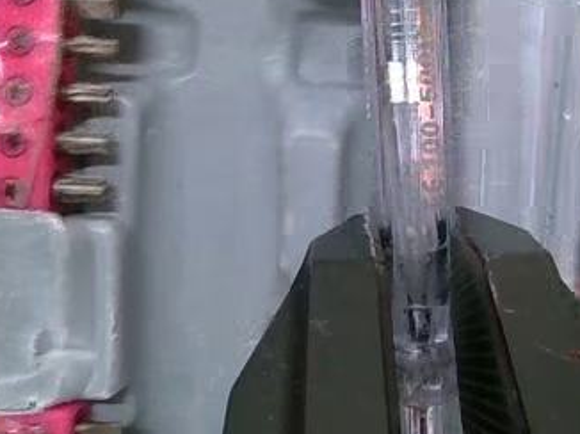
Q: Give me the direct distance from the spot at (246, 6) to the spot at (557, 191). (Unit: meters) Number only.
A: 0.059
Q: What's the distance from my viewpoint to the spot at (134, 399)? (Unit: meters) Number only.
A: 0.123
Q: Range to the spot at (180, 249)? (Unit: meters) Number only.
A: 0.121
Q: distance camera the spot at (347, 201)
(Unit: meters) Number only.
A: 0.116
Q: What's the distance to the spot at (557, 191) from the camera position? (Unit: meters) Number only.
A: 0.107
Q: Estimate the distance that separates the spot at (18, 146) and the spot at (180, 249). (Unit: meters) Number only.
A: 0.030
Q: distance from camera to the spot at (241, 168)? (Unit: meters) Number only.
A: 0.119
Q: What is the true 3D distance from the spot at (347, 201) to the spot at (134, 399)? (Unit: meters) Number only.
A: 0.050
